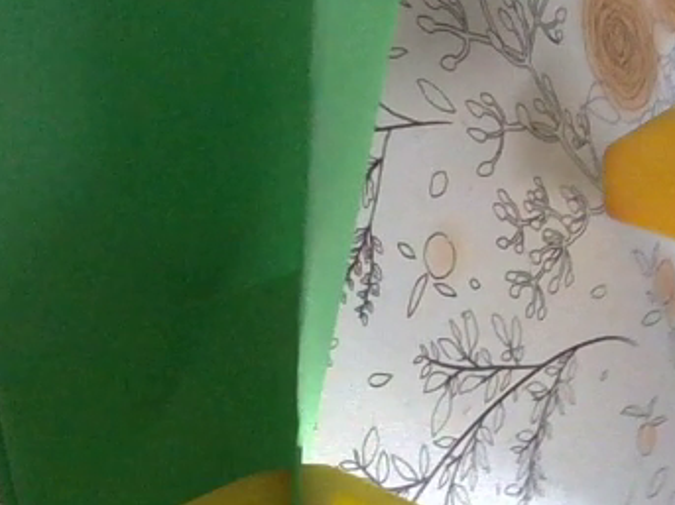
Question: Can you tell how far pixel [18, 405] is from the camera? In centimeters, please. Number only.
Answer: 9.2

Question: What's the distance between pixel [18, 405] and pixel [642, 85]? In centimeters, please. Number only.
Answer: 18.3

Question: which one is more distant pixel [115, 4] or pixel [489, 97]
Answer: pixel [489, 97]

